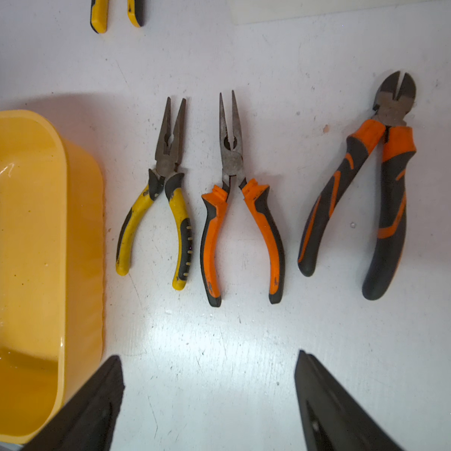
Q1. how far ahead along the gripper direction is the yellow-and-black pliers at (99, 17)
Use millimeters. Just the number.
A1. 251

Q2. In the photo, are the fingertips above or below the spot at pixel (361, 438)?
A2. above

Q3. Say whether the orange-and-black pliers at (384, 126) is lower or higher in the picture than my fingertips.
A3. higher

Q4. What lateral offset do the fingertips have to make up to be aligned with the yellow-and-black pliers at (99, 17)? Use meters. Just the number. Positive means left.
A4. +0.120

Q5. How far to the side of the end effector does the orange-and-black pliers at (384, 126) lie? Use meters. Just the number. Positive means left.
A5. -0.126

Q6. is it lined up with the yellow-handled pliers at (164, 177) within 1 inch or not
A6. no

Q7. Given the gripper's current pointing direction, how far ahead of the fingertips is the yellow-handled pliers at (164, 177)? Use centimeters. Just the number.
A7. 16.4

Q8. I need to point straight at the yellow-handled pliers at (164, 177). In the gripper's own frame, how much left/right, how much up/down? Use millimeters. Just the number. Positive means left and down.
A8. [+50, -20]

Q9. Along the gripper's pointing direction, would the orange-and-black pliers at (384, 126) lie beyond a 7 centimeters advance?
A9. yes

